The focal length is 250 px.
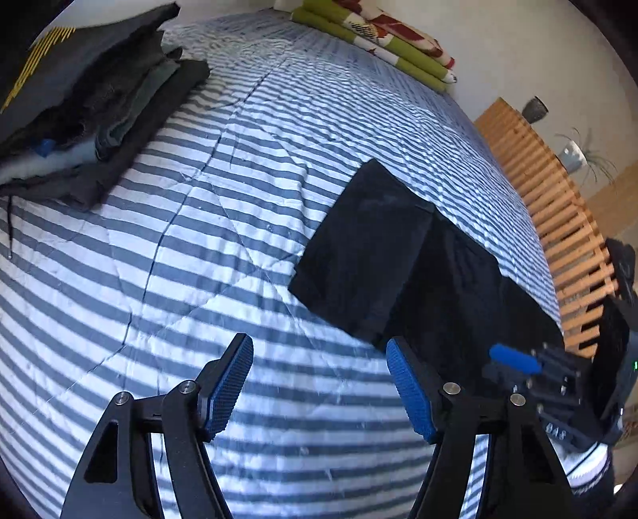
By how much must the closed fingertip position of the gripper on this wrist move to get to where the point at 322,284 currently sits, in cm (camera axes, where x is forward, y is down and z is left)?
(6.3, -2.5, -0.2)

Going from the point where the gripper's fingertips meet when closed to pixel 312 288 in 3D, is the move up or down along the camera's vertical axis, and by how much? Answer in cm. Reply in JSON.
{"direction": "up", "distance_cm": 2.3}

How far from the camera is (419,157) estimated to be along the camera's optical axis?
37.2 cm

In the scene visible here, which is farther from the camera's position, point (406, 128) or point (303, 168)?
point (406, 128)

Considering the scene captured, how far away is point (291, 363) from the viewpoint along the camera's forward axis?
0.533 ft

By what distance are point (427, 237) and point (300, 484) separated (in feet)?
0.878

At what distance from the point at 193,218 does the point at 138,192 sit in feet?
0.202

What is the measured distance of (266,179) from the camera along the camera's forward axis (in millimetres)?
216

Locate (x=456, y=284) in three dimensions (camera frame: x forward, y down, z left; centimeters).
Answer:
(26.6, 1.4, -16.5)

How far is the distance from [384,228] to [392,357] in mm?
166

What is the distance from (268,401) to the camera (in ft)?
0.476

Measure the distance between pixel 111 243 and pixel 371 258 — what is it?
0.729ft

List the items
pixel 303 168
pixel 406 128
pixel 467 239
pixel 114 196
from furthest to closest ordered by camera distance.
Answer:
pixel 406 128, pixel 467 239, pixel 303 168, pixel 114 196

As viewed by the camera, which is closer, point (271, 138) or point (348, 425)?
point (348, 425)

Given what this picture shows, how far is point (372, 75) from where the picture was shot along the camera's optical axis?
565 millimetres

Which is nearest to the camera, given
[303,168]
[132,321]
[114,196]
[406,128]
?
[132,321]

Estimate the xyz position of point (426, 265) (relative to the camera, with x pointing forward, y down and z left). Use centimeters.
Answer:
(24.5, -0.7, -11.2)

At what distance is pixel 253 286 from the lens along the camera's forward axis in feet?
0.566

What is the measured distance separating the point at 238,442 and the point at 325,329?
0.342 feet

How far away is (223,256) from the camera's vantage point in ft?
0.564

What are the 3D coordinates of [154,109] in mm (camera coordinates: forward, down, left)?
(176, -175, 178)

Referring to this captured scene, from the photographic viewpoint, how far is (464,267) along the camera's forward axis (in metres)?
0.285

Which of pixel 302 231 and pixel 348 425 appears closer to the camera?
pixel 348 425

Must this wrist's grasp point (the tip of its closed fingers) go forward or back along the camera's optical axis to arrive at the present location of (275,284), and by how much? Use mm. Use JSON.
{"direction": "forward", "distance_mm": 50}

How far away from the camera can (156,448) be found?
100mm

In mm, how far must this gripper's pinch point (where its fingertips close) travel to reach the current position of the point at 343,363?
61

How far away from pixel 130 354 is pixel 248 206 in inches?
5.82
